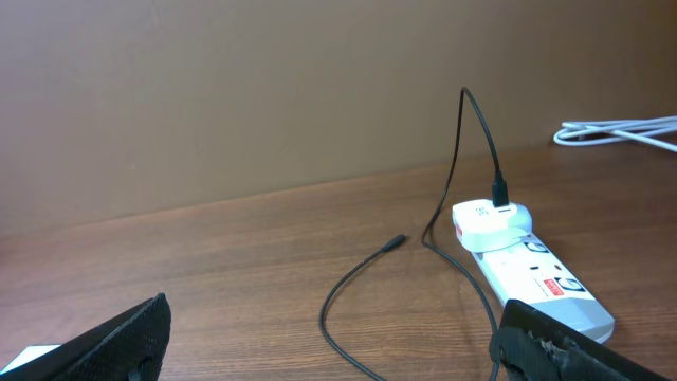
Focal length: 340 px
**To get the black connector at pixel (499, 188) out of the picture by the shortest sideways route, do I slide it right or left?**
right

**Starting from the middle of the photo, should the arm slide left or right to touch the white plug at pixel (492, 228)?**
right

